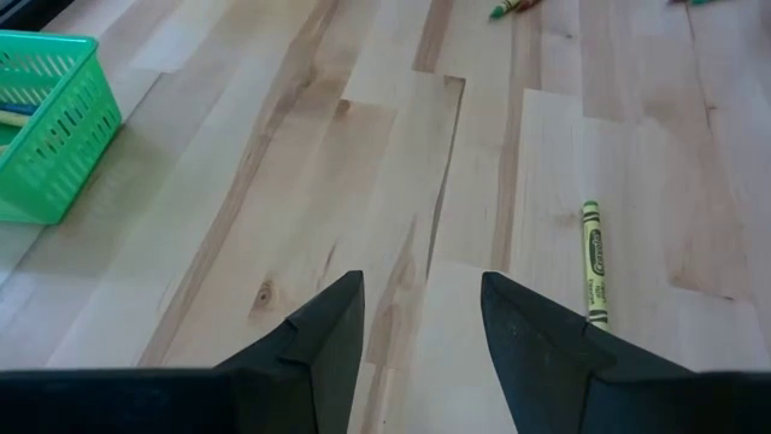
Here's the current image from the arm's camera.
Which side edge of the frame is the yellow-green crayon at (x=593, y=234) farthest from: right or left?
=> Left
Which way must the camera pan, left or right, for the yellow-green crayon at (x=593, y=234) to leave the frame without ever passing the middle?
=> Left
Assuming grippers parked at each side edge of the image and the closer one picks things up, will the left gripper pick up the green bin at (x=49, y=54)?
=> Yes
